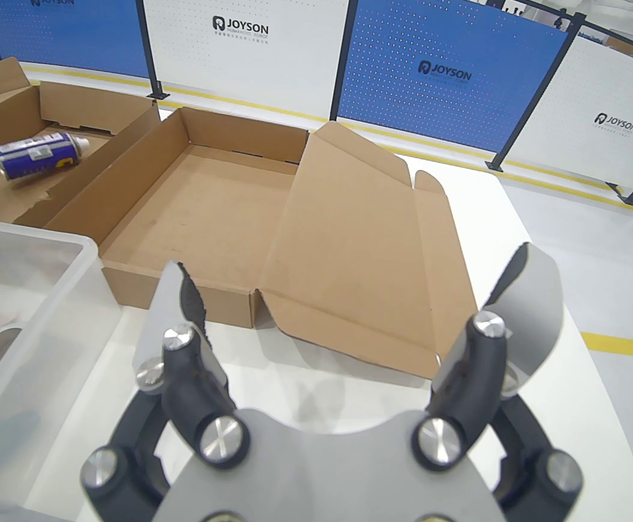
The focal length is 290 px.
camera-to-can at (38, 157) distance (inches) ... 13.9
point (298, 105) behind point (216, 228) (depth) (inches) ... 73.9
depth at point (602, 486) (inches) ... 9.3
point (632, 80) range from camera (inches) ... 64.8
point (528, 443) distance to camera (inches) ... 2.7
